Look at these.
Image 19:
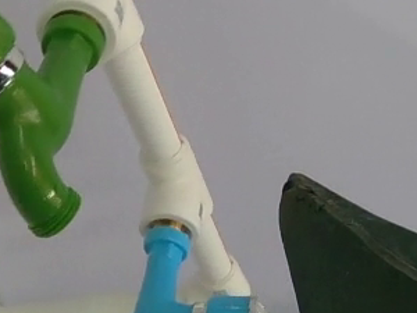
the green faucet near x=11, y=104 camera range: 7.0 inches
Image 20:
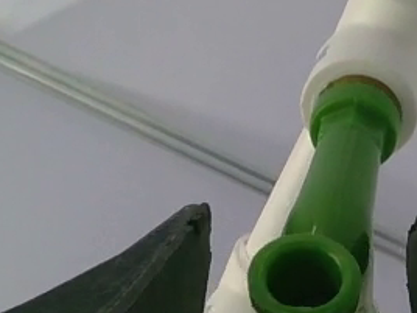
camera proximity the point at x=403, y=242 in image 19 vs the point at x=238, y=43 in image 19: the point at x=403, y=242 in image 19
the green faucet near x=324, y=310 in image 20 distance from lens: 4.8 inches
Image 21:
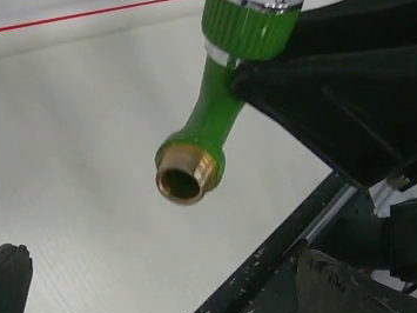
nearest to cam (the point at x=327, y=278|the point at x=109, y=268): the point at x=327, y=278
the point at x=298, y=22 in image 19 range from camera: 22.7 inches
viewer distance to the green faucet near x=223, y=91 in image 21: 7.9 inches
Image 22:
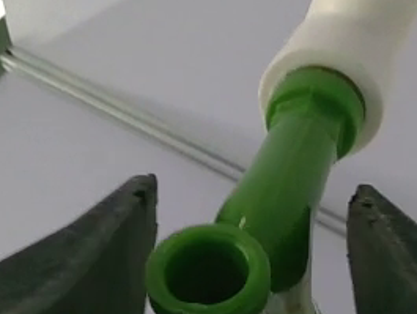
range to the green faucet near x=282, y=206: 5.1 inches
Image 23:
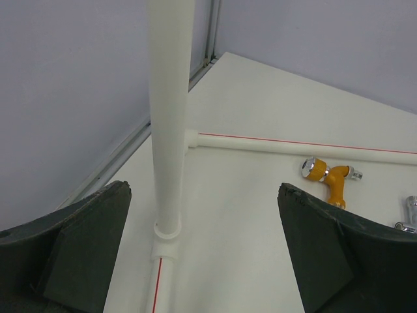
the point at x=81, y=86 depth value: 14.3 inches
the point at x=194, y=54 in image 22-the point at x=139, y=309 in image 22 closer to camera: the point at x=139, y=309 in image 22
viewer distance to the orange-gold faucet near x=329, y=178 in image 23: 16.7 inches
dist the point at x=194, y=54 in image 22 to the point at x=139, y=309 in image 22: 27.6 inches
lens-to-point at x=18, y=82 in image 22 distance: 41.6 inches
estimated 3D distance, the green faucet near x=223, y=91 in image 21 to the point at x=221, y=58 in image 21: 0.5 inches
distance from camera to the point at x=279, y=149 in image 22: 5.8 inches
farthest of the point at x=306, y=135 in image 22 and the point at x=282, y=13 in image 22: the point at x=282, y=13 in image 22
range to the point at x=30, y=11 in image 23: 10.4 inches
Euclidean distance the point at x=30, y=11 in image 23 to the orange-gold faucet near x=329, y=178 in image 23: 18.0 inches
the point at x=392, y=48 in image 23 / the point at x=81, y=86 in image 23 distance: 24.7 inches
